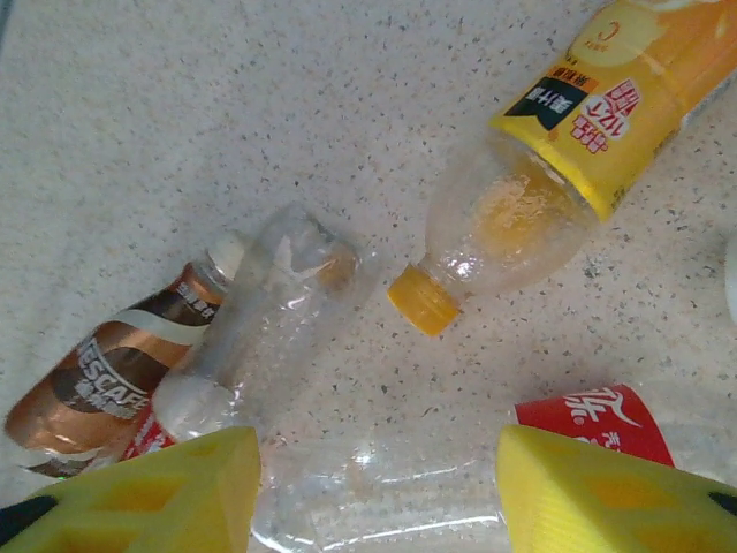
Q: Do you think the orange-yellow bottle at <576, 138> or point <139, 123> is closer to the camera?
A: the orange-yellow bottle at <576, 138>
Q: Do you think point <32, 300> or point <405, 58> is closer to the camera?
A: point <405, 58>
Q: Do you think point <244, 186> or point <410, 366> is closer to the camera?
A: point <410, 366>
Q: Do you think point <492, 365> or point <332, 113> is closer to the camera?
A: point <492, 365>
